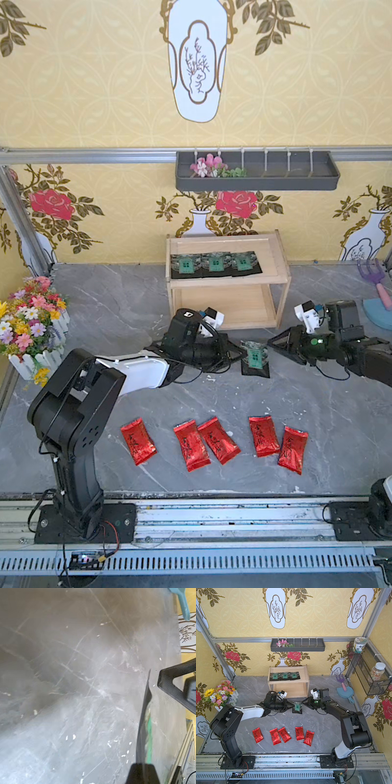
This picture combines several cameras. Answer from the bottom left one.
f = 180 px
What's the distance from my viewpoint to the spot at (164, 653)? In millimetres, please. 420 mm
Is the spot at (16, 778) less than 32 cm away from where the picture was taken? Yes
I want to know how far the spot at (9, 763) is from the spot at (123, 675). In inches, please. 6.8 in
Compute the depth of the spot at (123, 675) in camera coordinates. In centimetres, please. 27.9 cm
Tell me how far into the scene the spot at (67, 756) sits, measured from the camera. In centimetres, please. 20.3 cm
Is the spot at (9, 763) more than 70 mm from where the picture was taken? Yes
